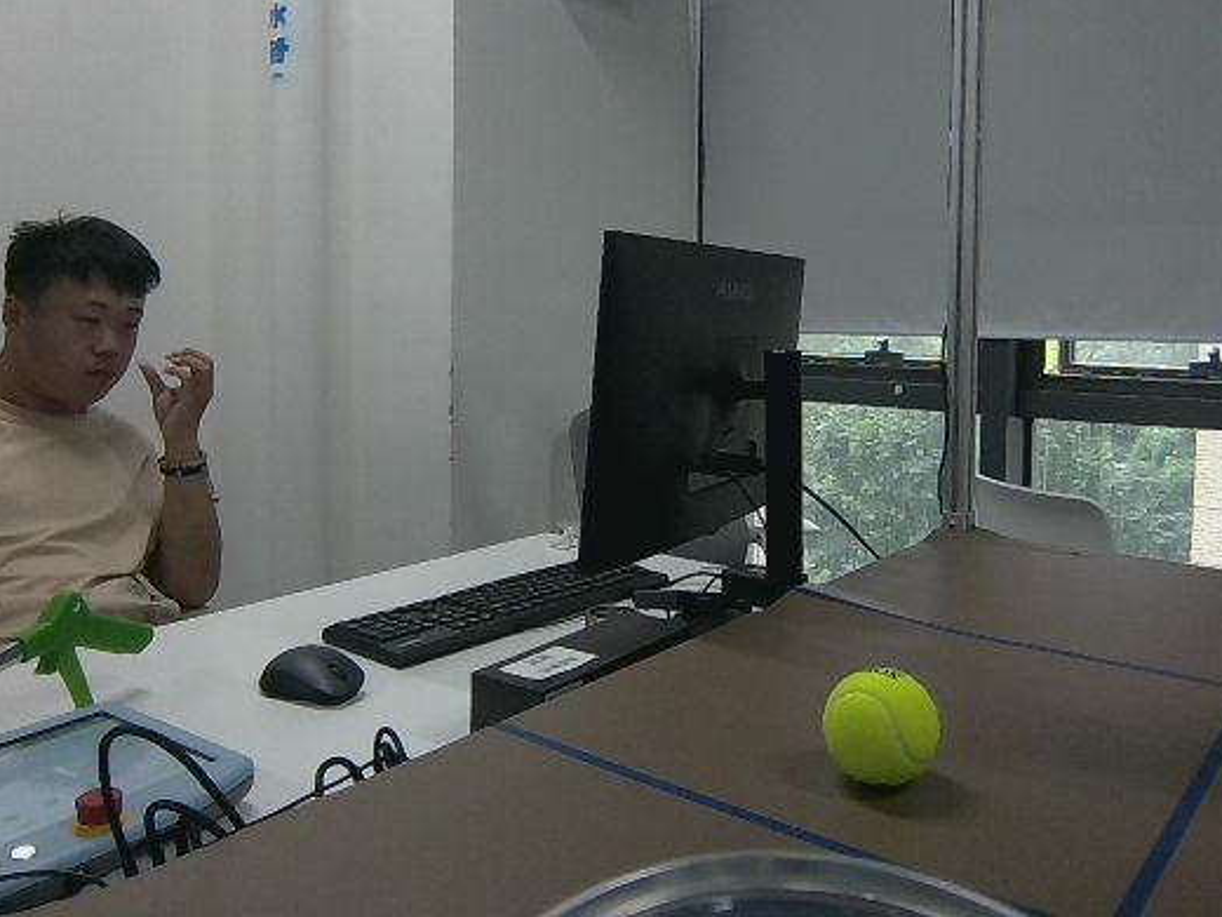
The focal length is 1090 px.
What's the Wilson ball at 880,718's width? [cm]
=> 6.8 centimeters.
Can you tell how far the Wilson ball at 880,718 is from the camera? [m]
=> 0.629 meters.
